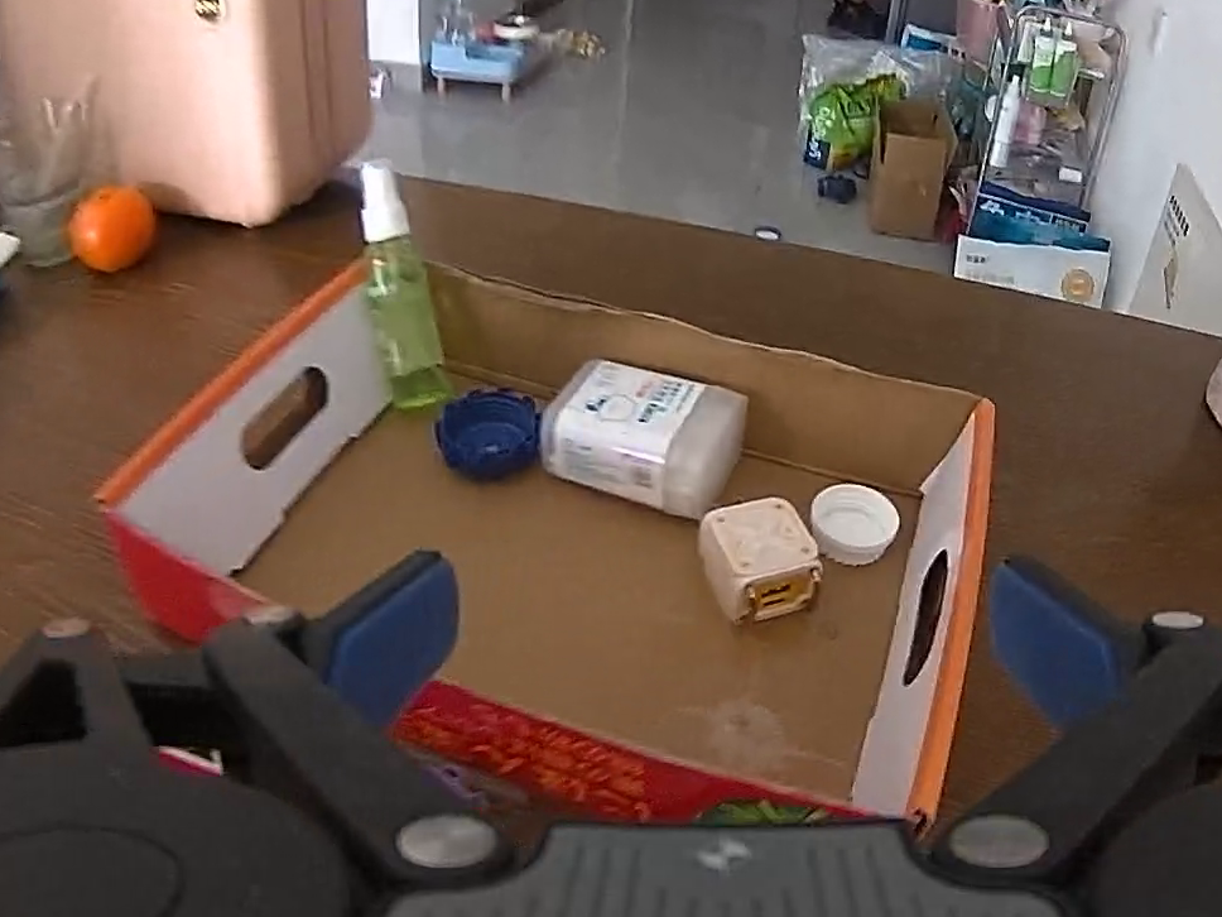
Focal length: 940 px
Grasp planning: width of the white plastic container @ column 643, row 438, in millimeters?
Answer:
65 millimeters
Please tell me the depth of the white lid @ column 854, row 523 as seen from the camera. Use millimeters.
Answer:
431 millimeters
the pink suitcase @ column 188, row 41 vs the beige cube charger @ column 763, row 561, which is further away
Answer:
the pink suitcase
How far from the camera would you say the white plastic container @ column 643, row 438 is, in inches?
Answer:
16.8 inches
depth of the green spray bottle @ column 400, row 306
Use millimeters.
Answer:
462 millimeters
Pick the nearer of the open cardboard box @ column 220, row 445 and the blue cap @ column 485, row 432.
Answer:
the open cardboard box
